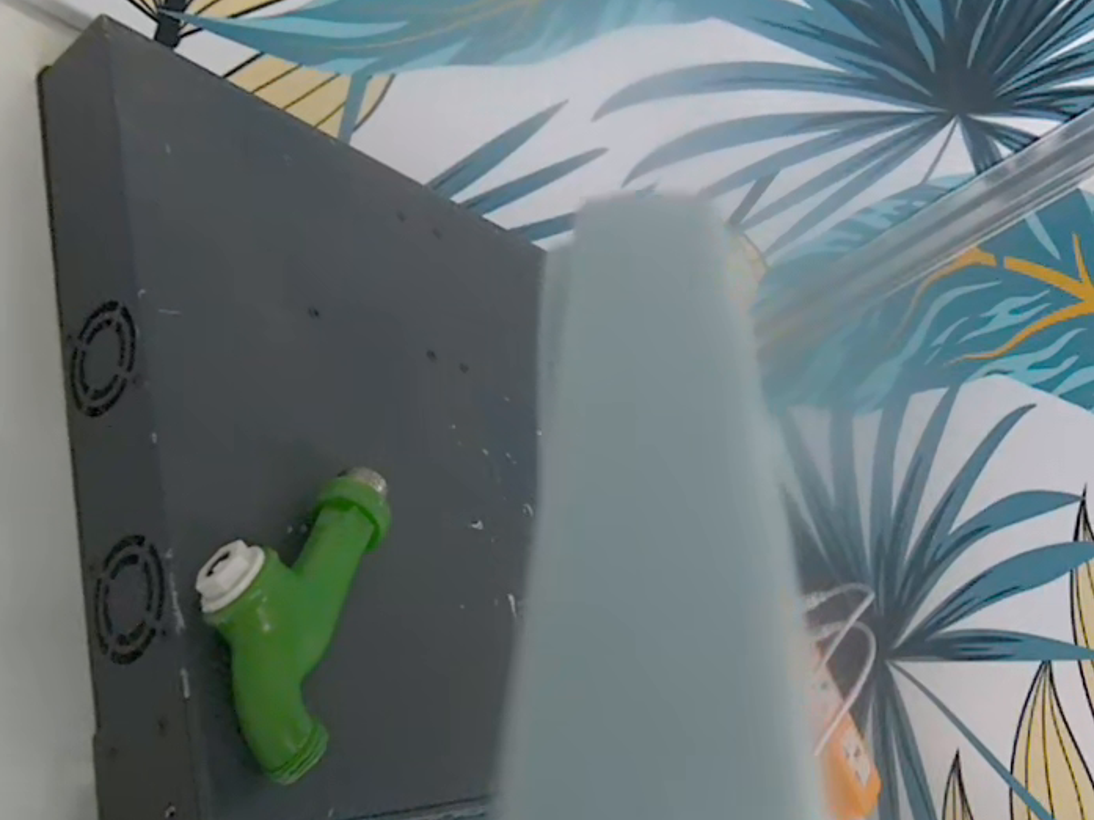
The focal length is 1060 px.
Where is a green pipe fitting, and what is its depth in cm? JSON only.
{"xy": [292, 625], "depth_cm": 32.1}
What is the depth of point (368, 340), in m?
0.444
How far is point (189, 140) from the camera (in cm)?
40.0
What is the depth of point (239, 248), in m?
0.402
